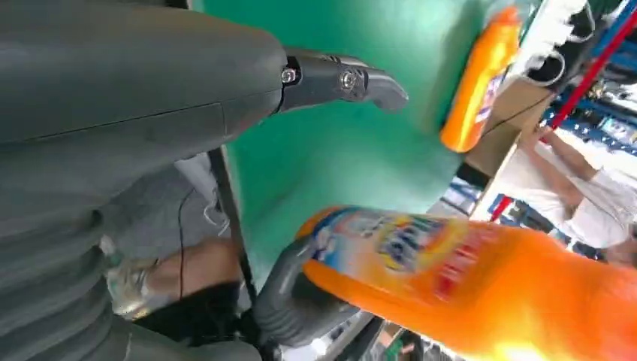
Find the depth of the spot at pixel 537,86. Tell me briefly. Answer: About 82.8 cm from the camera.
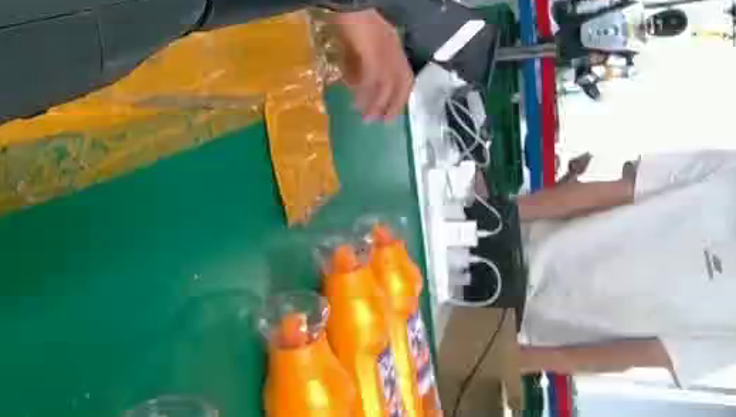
Find the depth of the spot at pixel 575,324. Tell me briefly. Answer: About 146.6 cm from the camera.
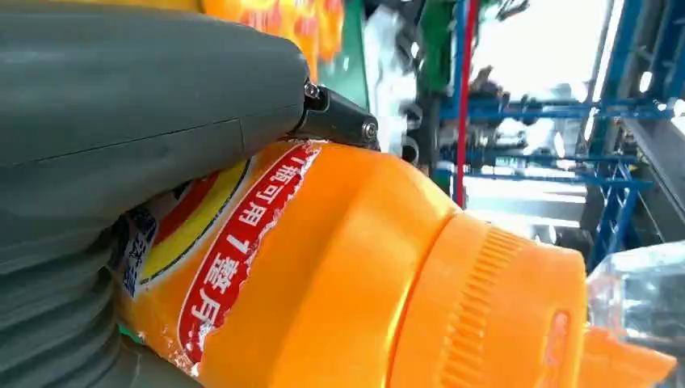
Find the depth of the spot at pixel 256,16. Tell me briefly. Answer: About 34.9 cm from the camera.
